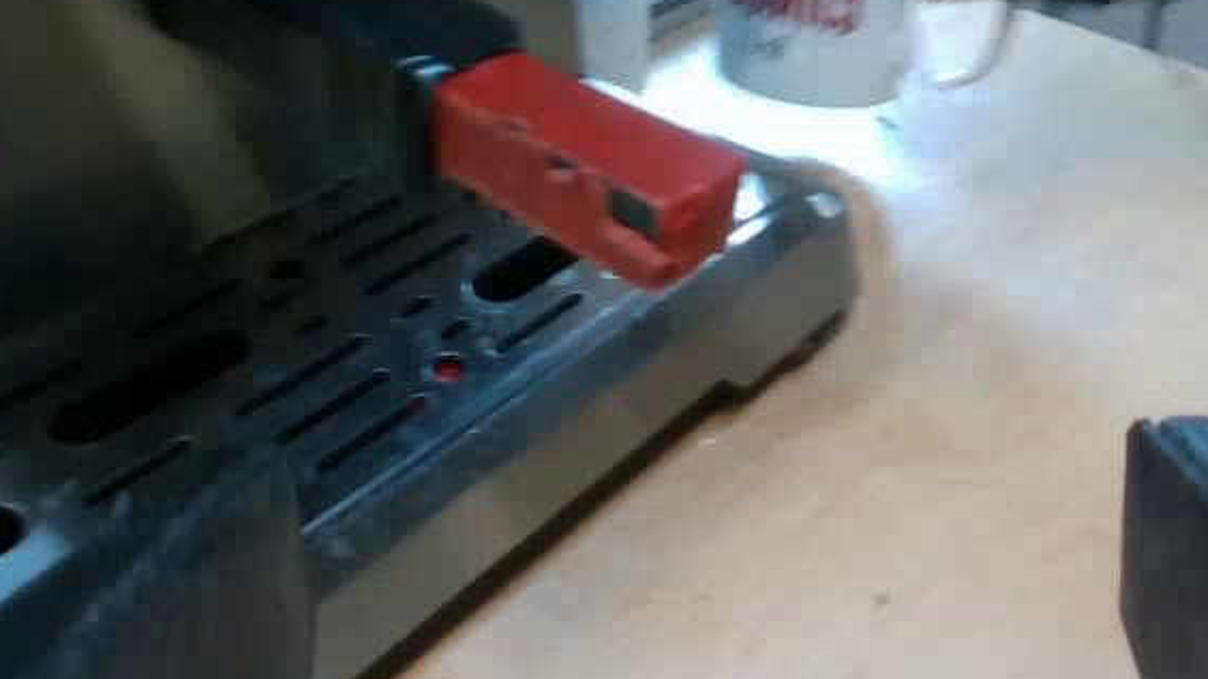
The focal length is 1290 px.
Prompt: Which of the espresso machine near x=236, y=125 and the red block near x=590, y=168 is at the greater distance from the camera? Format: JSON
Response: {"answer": "espresso machine"}

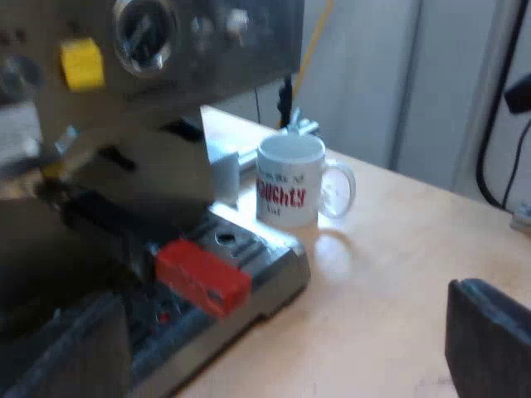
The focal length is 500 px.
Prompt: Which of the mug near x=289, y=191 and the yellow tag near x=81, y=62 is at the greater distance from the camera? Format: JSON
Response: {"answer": "mug"}

